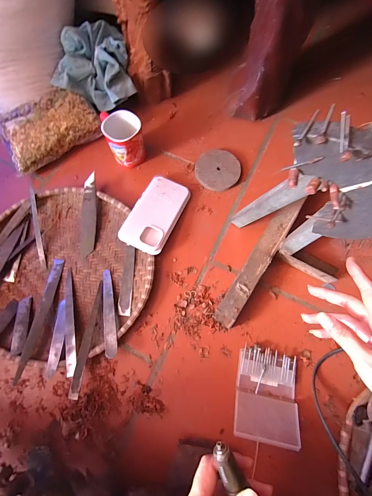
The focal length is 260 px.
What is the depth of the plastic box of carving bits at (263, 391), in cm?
42.4
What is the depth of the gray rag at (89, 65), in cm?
58.2
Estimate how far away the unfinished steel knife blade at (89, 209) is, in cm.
53.6
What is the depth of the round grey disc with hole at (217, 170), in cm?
58.0
